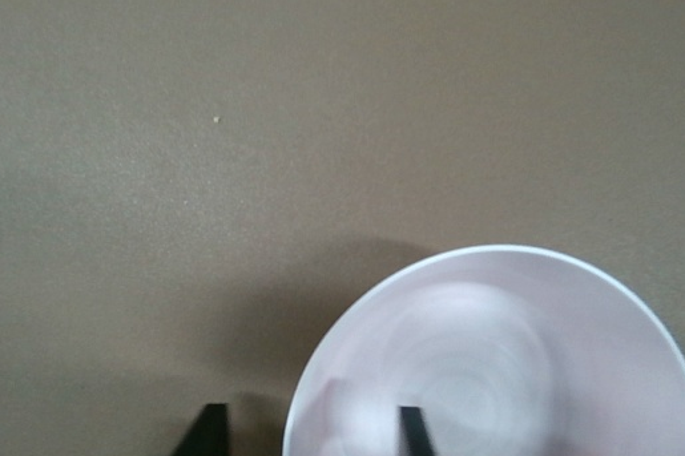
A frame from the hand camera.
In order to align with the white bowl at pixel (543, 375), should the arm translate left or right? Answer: right
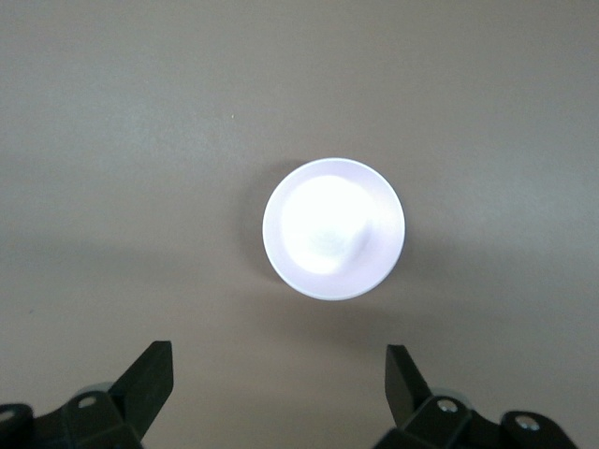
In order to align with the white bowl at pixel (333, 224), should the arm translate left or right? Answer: right
